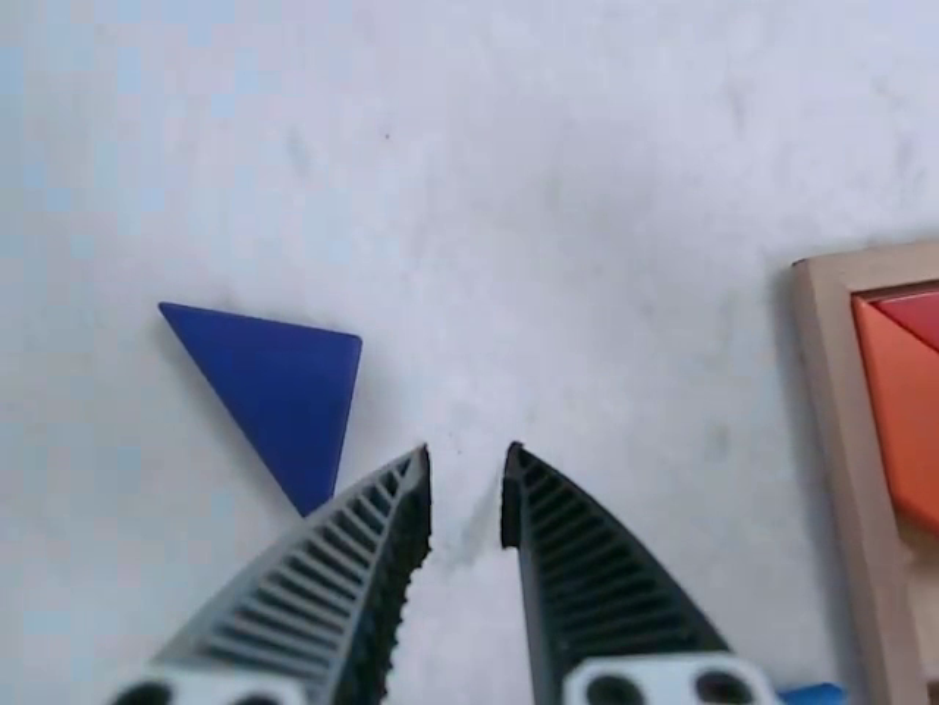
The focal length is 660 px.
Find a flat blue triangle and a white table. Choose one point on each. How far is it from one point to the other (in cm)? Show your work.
Flat blue triangle: at (278, 391), depth ≈ 14.7 cm
White table: at (587, 149), depth ≈ 16.2 cm
Difference in the image plane ≈ 9.2 cm
Depth difference = 16.2 − 14.7 = 1.5 cm
Straight-line distance = √(difference in the image plane² + depth difference²) = √(9.2² + 1.5²) = 9.3 cm
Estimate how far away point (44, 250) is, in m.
0.155
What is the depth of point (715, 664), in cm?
7.7
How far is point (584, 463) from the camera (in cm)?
15.6
